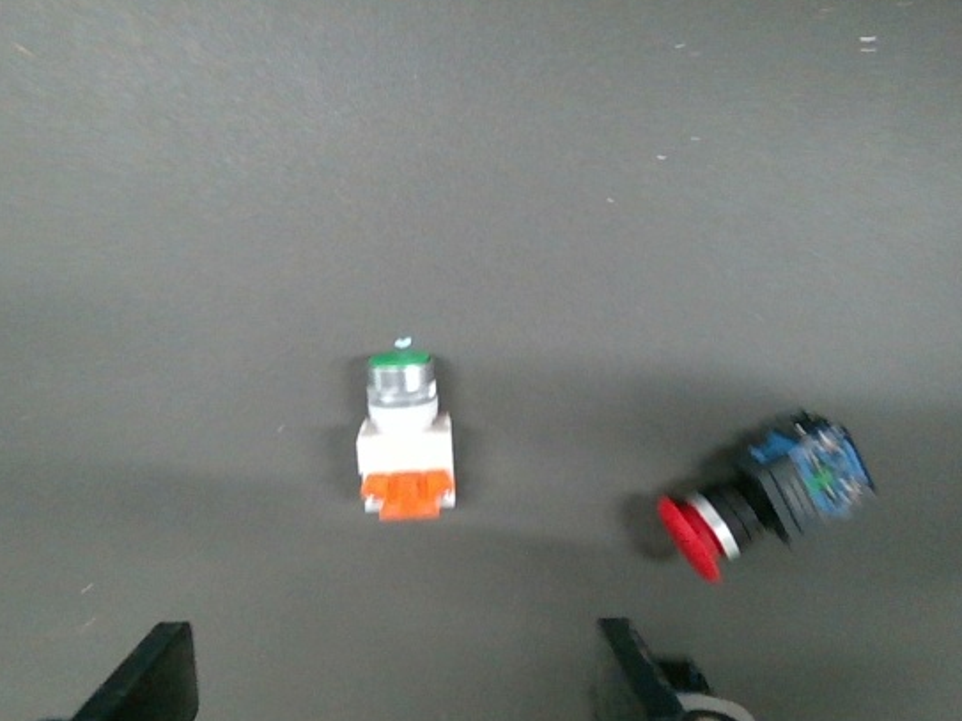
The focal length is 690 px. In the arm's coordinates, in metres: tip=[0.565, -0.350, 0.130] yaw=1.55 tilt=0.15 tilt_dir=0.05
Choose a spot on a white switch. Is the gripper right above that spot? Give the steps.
White switch: at (406, 450)
Where the gripper would land: (411, 500)
Gap right in the picture ≈ -0.001 m
Gap up in the picture ≈ 0.020 m
Picture right, in the arm's axes = (cos(yaw), sin(yaw)) = (cos(1.55), sin(1.55)) = (0.021, 1.000)
Picture up, in the arm's axes = (-sin(yaw), cos(yaw)) = (-1.000, 0.021)
Move = gap right × picture right + gap up × picture up = -0.001 × (0.021, 1.000) + 0.020 × (-1.000, 0.021) = (-0.020, -0.001) m
Target = tip + move = (0.565, -0.350) + (-0.020, -0.001) = (0.545, -0.351) m
Distance to move = √((-0.020)² + (-0.001)²) = 0.02002 m
Lined up (within 0.02 m)? 0.02002 ≥ 0.02, so no
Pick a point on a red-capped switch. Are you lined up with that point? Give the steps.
Red-capped switch: at (769, 495)
Where the gripper would land: (411, 500)
Gap right in the picture ≈ 0.141 m
Gap up in the picture ≈ 0.000 m
Picture right, in the arm's axes = (cos(yaw), sin(yaw)) = (cos(1.55), sin(1.55)) = (0.021, 1.000)
Picture up, in the arm's axes = (-sin(yaw), cos(yaw)) = (-1.000, 0.021)
Move = gap right × picture right + gap up × picture up = 0.141 × (0.021, 1.000) + 0.000 × (-1.000, 0.021) = (0.003, 0.141) m
Target = tip + move = (0.565, -0.350) + (0.003, 0.141) = (0.568, -0.209) m
Distance to move = √(0.003² + 0.141²) = 0.141 m
Lined up (within 0.02 m)? 0.141 ≥ 0.02, so no
